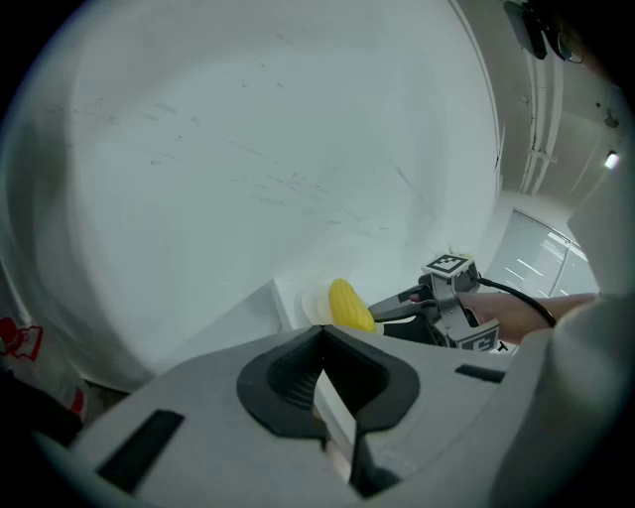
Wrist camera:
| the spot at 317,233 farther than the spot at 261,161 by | 0.097 m. |
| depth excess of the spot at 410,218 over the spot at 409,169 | 0.089 m. |
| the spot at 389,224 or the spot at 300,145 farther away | The spot at 389,224. |
